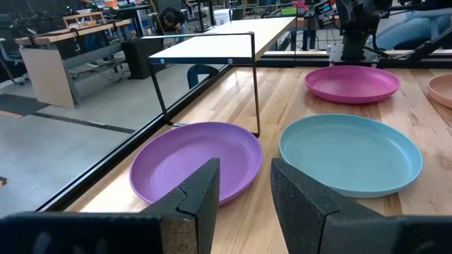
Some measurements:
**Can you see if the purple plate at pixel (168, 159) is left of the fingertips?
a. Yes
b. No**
a

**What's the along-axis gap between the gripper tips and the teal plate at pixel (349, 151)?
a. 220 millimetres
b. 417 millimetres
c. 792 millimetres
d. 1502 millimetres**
a

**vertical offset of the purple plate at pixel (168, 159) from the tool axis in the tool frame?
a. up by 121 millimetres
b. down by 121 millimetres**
b

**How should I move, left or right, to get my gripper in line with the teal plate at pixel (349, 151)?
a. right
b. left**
a

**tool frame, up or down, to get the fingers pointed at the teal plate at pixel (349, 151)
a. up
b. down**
b

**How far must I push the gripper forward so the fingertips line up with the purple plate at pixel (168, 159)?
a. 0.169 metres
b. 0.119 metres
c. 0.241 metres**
c

